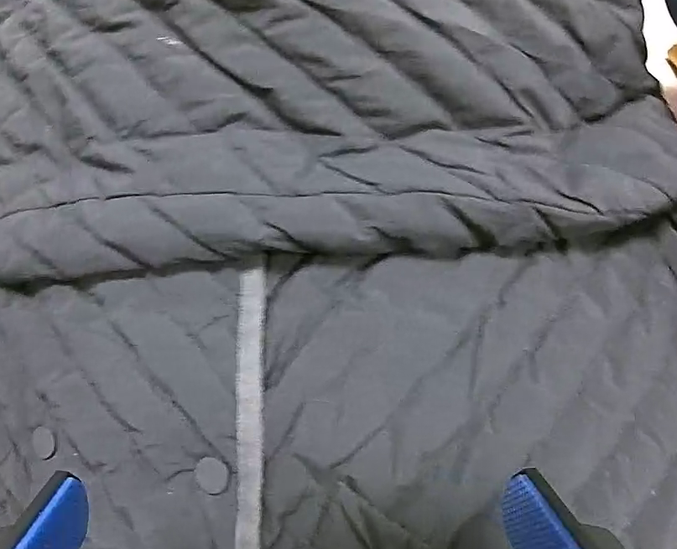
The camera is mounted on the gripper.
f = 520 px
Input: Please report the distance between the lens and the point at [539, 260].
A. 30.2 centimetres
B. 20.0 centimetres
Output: B.
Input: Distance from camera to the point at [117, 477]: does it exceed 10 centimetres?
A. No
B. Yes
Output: B.
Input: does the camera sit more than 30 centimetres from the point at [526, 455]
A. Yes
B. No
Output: B.
